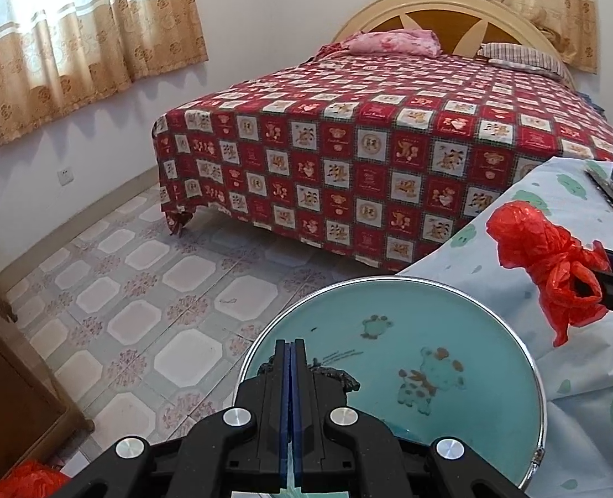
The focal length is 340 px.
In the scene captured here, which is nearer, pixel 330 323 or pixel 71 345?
pixel 330 323

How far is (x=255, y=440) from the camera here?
0.071m

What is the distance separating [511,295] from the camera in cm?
29.3

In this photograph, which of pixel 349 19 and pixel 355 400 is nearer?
pixel 355 400

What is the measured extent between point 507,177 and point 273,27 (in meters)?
2.789

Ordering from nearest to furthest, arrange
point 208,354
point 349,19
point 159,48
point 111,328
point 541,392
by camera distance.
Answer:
point 541,392 → point 208,354 → point 111,328 → point 159,48 → point 349,19

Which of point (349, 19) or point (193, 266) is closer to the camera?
point (193, 266)

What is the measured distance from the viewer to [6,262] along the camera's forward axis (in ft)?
4.339

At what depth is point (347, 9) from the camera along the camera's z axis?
232.5cm

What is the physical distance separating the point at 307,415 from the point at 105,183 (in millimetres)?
2164

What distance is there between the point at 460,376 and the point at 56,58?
206.8cm

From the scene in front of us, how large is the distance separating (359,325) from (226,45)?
8.717 feet

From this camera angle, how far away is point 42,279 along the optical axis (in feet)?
4.528

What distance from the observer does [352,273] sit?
3.992ft

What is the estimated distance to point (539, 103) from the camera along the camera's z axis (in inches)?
35.62

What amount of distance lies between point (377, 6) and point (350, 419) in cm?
293.8

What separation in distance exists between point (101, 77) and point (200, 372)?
5.547 feet

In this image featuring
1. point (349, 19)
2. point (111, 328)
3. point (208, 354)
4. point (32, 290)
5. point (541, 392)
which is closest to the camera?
point (541, 392)

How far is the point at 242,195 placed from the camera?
117.2cm

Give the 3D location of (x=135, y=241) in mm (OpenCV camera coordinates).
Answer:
(-846, -43, 1549)

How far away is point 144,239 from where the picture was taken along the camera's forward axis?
5.086 ft

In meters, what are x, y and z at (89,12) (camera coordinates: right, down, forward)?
(-1.174, -1.349, 1.262)

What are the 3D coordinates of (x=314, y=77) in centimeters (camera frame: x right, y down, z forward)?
(4.3, -73.1, 132.7)
